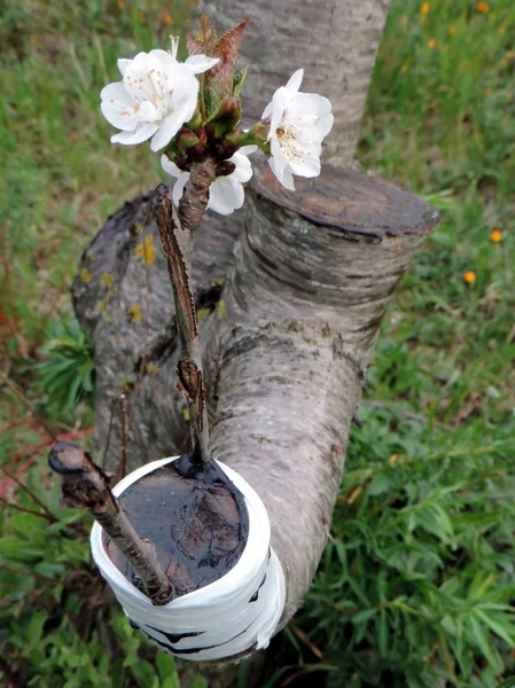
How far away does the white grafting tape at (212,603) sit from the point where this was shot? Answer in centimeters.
Approx. 29.4 cm
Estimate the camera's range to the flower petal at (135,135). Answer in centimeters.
Approx. 26.7 cm
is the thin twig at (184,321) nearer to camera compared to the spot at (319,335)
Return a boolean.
True
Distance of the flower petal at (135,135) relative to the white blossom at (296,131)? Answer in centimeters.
Approx. 5.4 cm
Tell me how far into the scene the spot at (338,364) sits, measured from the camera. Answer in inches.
Approx. 17.2 in
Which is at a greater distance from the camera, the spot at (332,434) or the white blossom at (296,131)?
The spot at (332,434)
